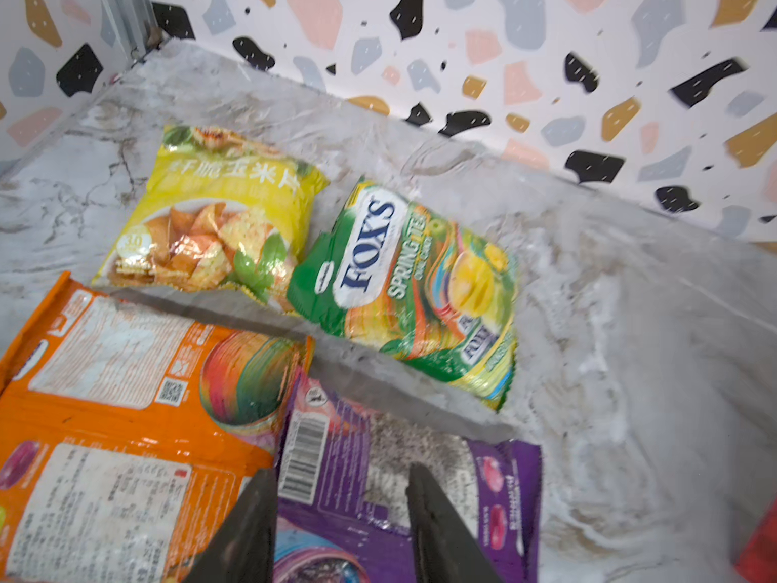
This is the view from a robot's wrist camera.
- Tap the yellow packet near 214,231 on its side farthest from the green packet near 403,284. Does it scoot right or left as the camera sees it?
= right
- If the orange packet near 123,429 stays put and the purple packet near 349,449 is nudged sideways toward it, is the purple packet near 349,449 nudged left or right?
= left
- Which half of the photo could you skip when looking for the orange packet near 123,429, right or left?
= right
- Sweeping the gripper from the image's right edge toward its left edge, which object does it meet first, the yellow packet near 214,231 or the green packet near 403,284?
= the green packet
